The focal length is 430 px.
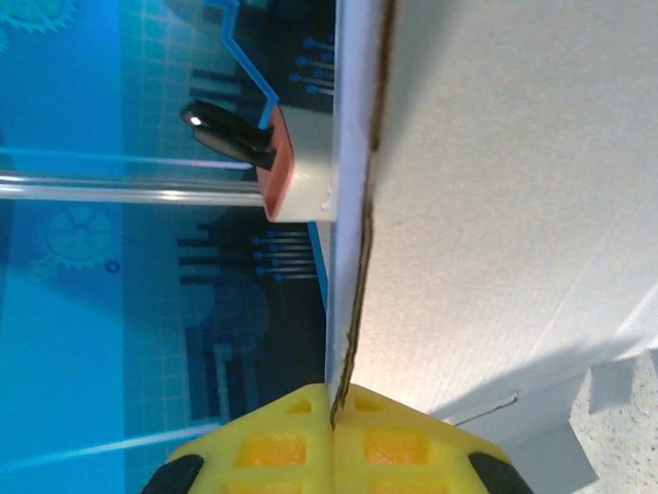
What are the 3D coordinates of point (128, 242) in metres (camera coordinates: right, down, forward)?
(-0.408, -0.009, 0.868)

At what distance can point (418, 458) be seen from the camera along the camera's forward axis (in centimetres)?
7.0

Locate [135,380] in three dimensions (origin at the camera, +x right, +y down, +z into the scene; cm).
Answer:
(-34.7, 23.9, 76.1)

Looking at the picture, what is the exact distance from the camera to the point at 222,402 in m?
0.799

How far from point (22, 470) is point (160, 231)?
468mm

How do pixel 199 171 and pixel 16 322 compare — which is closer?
pixel 16 322

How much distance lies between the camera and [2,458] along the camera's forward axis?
2.112 ft

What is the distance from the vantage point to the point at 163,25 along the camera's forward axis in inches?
24.44

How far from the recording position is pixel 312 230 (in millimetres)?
1028

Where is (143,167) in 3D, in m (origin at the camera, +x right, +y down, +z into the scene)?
(-0.385, -0.166, 0.888)

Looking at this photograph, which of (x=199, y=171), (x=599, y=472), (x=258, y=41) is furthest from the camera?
(x=199, y=171)

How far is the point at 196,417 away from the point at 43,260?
410mm

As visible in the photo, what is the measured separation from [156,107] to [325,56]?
31.2cm

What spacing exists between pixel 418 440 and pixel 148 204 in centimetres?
95.2

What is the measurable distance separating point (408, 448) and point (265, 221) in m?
0.961

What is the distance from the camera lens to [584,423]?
0.397 m

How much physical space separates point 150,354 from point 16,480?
25.7 cm

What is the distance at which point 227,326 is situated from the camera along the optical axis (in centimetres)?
86.7

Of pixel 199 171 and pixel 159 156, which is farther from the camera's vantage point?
pixel 199 171

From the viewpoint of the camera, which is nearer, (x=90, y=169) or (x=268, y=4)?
(x=268, y=4)

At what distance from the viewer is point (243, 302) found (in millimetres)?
903

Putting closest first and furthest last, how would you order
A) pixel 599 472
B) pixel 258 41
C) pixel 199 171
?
pixel 599 472, pixel 258 41, pixel 199 171

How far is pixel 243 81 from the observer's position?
738 millimetres
